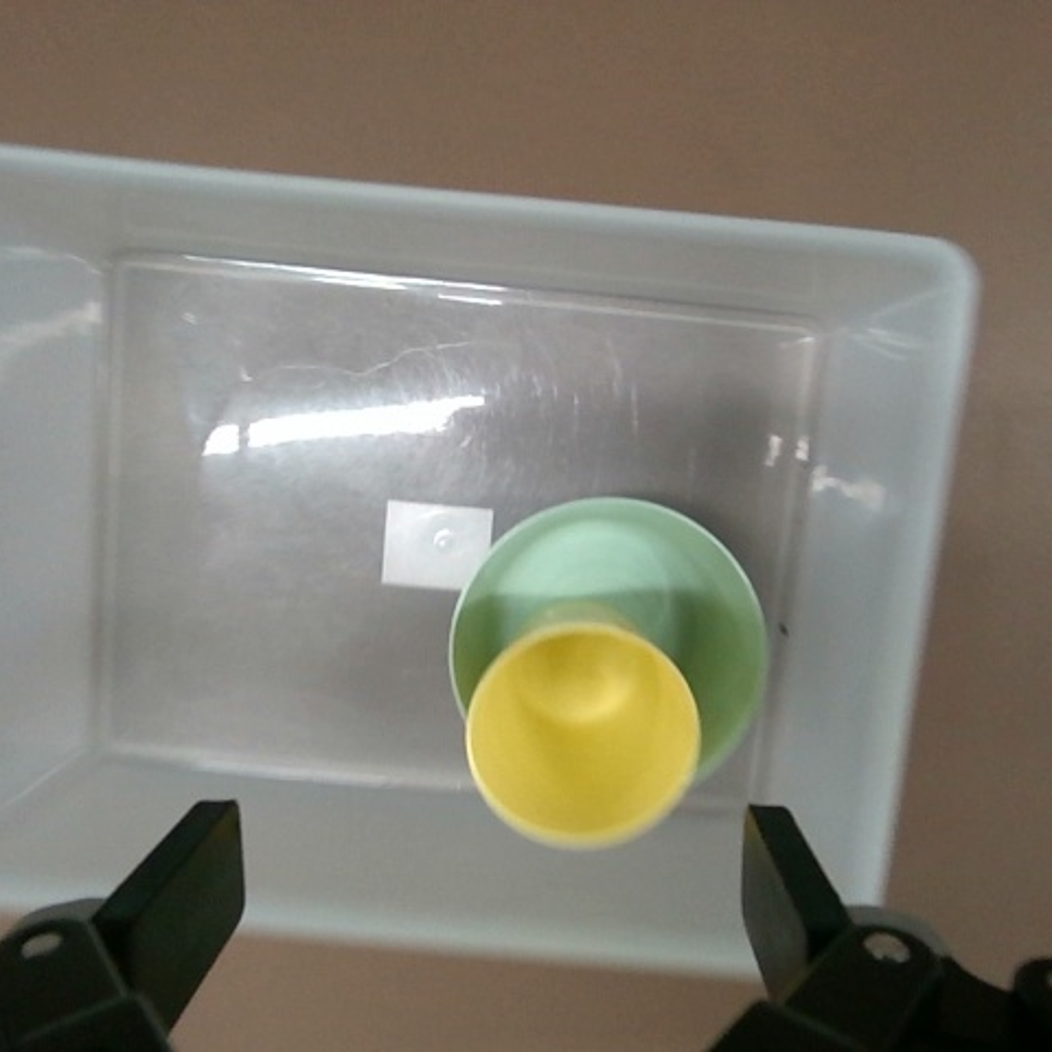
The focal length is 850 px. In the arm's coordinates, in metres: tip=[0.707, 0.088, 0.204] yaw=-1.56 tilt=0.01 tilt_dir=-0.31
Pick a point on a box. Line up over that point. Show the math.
Box: at (3, 549)
Where the gripper would land: (519, 661)
Offset right in the image: about -0.185 m
Offset up in the image: about 0.049 m
Image right, in the arm's axes = (cos(yaw), sin(yaw)) = (cos(-1.56), sin(-1.56)) = (0.011, -1.000)
Image up, in the arm's axes = (-sin(yaw), cos(yaw)) = (1.000, 0.011)
Move = offset right * image right + offset up * image up = -0.185 * (0.011, -1.000) + 0.049 * (1.000, 0.011) = (0.047, 0.186) m
Target = tip + move = (0.707, 0.088) + (0.047, 0.186) = (0.754, 0.274) m
Distance to move = sqrt(0.047^2 + 0.186^2) = 0.192 m
Lined up to begin with (within 0.02 m)? 0.192 >= 0.02, so no
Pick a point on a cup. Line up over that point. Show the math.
Cup: at (584, 735)
Where the gripper would land: (519, 661)
Offset right in the image: about 0.027 m
Offset up in the image: about -0.036 m
Image right, in the arm's axes = (cos(yaw), sin(yaw)) = (cos(-1.56), sin(-1.56)) = (0.011, -1.000)
Image up, in the arm's axes = (-sin(yaw), cos(yaw)) = (1.000, 0.011)
Move = offset right * image right + offset up * image up = 0.027 * (0.011, -1.000) + (-0.036) * (1.000, 0.011) = (-0.036, -0.027) m
Target = tip + move = (0.707, 0.088) + (-0.036, -0.027) = (0.671, 0.061) m
Distance to move = sqrt((-0.036)^2 + (-0.027)^2) = 0.045 m
Lined up to begin with (within 0.02 m)? 0.045 >= 0.02, so no
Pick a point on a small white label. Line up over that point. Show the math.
Small white label: at (435, 542)
Where the gripper would land: (519, 661)
Offset right in the image: about -0.036 m
Offset up in the image: about 0.044 m
Image right, in the arm's axes = (cos(yaw), sin(yaw)) = (cos(-1.56), sin(-1.56)) = (0.011, -1.000)
Image up, in the arm's axes = (-sin(yaw), cos(yaw)) = (1.000, 0.011)
Move = offset right * image right + offset up * image up = -0.036 * (0.011, -1.000) + 0.044 * (1.000, 0.011) = (0.044, 0.036) m
Target = tip + move = (0.707, 0.088) + (0.044, 0.036) = (0.751, 0.124) m
Distance to move = sqrt(0.044^2 + 0.036^2) = 0.057 m
Lined up to begin with (within 0.02 m)? 0.057 >= 0.02, so no
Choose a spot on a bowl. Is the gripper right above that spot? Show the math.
Bowl: at (691, 597)
Where the gripper would land: (519, 661)
Offset right in the image: about 0.073 m
Offset up in the image: about 0.019 m
Image right, in the arm's axes = (cos(yaw), sin(yaw)) = (cos(-1.56), sin(-1.56)) = (0.011, -1.000)
Image up, in the arm's axes = (-sin(yaw), cos(yaw)) = (1.000, 0.011)
Move = offset right * image right + offset up * image up = 0.073 * (0.011, -1.000) + 0.019 * (1.000, 0.011) = (0.020, -0.073) m
Target = tip + move = (0.707, 0.088) + (0.020, -0.073) = (0.727, 0.015) m
Distance to move = sqrt(0.020^2 + (-0.073)^2) = 0.076 m
Lined up (within 0.02 m)? 0.076 >= 0.02, so no
